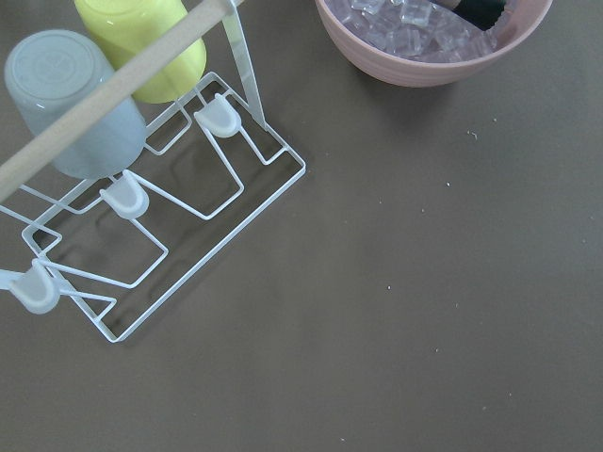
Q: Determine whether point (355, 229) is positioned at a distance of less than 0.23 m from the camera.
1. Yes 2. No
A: 2
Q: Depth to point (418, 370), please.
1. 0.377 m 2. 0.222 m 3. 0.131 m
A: 1
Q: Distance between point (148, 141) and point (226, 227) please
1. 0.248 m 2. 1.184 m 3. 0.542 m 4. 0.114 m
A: 4
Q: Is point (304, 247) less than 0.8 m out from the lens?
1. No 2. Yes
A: 2
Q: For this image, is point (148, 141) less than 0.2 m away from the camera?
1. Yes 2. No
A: 2
